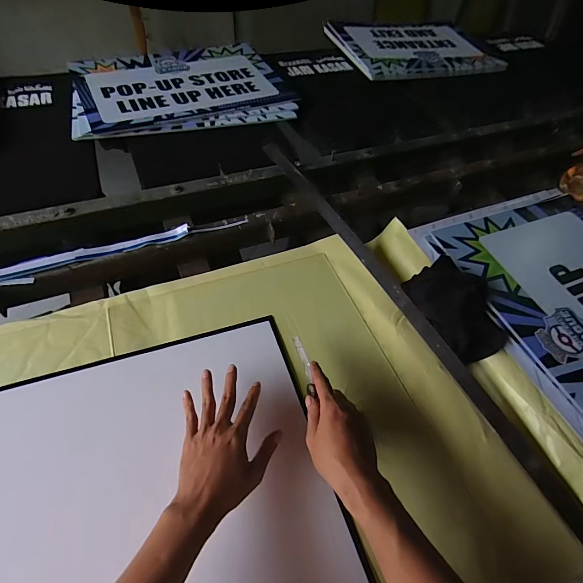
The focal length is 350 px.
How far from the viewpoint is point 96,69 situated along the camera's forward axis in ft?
3.449

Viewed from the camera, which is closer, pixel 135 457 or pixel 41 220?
pixel 135 457

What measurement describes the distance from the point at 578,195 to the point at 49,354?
118.5 cm

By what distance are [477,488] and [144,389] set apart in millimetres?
513

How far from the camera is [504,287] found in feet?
2.189

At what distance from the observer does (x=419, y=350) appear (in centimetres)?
60.0

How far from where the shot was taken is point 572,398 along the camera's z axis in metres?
0.551

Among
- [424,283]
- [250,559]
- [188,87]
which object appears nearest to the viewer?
[250,559]

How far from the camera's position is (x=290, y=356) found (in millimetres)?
590

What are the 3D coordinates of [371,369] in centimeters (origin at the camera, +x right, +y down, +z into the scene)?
(13.0, 12.7, 57.2)

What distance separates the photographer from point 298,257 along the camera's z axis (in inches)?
27.66

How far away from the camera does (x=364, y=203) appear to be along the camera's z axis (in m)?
0.802

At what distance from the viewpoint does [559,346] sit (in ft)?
1.989

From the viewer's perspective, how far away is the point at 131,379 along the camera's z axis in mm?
565

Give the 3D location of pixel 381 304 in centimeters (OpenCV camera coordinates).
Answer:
(16.6, 2.5, 65.2)

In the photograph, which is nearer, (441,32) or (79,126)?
(79,126)

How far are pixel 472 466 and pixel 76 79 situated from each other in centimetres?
132.0

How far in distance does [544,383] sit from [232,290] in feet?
1.807

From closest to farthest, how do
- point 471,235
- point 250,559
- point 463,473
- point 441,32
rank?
point 250,559 < point 463,473 < point 471,235 < point 441,32

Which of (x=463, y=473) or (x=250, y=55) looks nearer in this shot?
(x=463, y=473)

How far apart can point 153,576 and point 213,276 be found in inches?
18.07

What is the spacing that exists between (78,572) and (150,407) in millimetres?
212

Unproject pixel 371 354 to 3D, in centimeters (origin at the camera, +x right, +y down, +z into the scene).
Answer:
(13.3, 10.5, 58.7)
